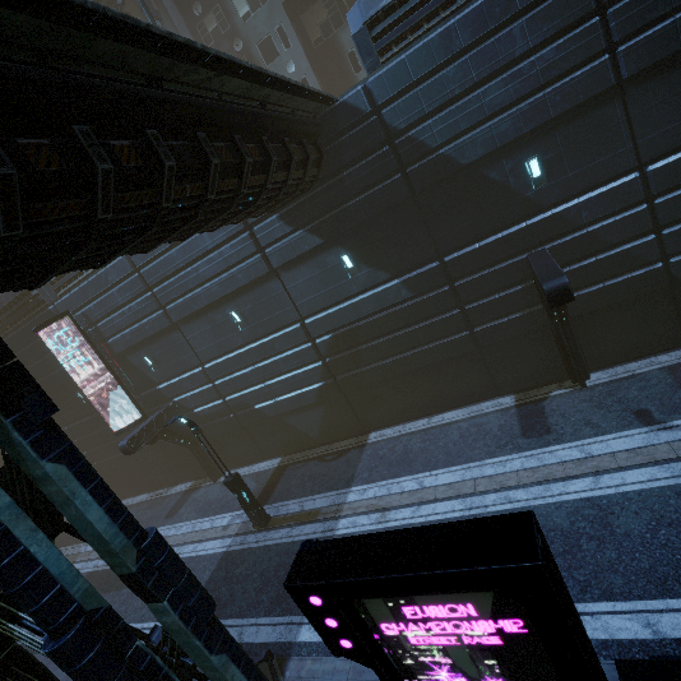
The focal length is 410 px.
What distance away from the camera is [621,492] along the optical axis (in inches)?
388

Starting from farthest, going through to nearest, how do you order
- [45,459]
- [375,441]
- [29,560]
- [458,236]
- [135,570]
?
[375,441] > [458,236] > [135,570] > [45,459] > [29,560]

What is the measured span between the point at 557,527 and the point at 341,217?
1151 cm

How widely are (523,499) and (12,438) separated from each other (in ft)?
37.5

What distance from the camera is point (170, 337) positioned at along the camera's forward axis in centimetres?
1944

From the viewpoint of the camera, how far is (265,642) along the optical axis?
1062 cm

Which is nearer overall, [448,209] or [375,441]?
[448,209]

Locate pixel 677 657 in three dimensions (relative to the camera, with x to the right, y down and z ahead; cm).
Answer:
(341, 321, 401)

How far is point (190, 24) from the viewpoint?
88.6ft

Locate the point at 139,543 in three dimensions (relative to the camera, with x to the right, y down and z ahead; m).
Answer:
(-2.24, 2.27, 4.35)

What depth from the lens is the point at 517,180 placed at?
13.2 meters

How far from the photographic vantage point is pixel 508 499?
444 inches

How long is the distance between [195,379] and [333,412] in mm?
7033

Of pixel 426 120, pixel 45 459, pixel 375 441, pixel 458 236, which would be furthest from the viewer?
pixel 375 441

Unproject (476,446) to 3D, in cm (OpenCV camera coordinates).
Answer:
(466, 371, 1398)

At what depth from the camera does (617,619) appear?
7.48 m

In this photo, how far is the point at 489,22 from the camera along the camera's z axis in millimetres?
11727

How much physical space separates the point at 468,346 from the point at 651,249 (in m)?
6.07

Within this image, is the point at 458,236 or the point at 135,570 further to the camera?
the point at 458,236

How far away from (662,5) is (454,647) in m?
14.8

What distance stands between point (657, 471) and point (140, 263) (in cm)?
1946

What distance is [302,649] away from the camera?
389 inches

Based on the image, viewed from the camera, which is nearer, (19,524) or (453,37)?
(19,524)
